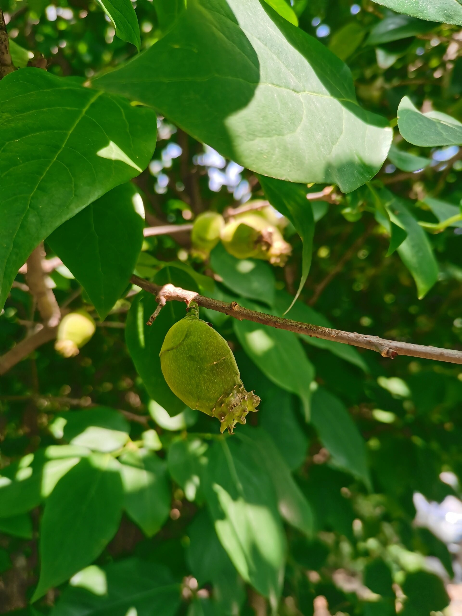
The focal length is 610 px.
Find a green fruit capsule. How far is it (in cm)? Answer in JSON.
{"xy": [205, 371], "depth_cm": 18.3}
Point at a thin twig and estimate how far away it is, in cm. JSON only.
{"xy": [339, 265], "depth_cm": 40.5}
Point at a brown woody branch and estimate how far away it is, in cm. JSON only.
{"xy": [42, 288], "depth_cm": 27.0}
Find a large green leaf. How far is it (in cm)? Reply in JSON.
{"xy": [246, 517], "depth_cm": 29.5}
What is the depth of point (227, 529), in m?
0.287
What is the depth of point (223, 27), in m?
0.168
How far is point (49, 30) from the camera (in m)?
0.430
